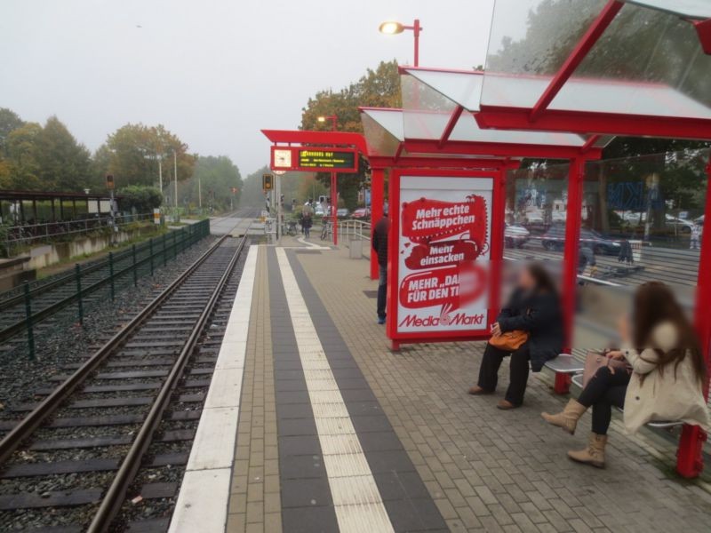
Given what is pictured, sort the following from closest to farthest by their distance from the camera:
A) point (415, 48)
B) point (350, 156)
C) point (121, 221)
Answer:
point (415, 48), point (350, 156), point (121, 221)

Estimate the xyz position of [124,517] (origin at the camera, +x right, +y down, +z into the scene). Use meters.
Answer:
(-1.61, 1.76, 3.41)

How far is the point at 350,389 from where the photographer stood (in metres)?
5.43

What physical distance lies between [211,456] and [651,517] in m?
3.23

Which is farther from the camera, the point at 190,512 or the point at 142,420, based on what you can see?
the point at 142,420

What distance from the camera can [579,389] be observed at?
17.5ft

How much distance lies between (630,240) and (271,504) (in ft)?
12.4

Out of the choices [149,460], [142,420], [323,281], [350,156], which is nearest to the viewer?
[149,460]

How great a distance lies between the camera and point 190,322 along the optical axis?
8.96m

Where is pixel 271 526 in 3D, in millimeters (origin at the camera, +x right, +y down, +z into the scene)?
(-534, 1652, 3096)

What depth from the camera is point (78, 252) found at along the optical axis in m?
21.8

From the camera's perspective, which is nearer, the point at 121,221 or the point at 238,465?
the point at 238,465

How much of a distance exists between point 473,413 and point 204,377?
11.1 ft

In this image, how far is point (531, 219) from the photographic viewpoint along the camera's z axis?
19.8 ft

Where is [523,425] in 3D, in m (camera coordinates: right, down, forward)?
(1.56, 1.48, 4.52)

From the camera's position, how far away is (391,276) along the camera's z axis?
642cm

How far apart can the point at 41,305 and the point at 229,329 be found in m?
4.63

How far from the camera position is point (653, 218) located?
4.18 m

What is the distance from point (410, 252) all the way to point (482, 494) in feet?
11.4

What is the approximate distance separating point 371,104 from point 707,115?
37.0m

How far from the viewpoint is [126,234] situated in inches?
1143

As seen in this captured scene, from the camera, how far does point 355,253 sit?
18.3m
